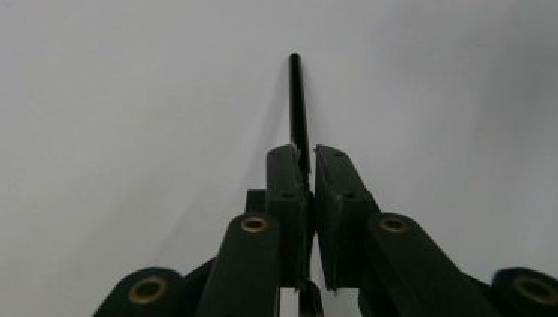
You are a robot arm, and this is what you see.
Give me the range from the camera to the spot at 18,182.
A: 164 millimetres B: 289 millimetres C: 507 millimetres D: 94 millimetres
A
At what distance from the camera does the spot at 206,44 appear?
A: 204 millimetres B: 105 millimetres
A
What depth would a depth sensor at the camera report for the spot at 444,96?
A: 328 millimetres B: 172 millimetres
B
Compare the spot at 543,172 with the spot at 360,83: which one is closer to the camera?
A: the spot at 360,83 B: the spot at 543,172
B
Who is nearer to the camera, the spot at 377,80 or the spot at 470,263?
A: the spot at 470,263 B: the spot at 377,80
A
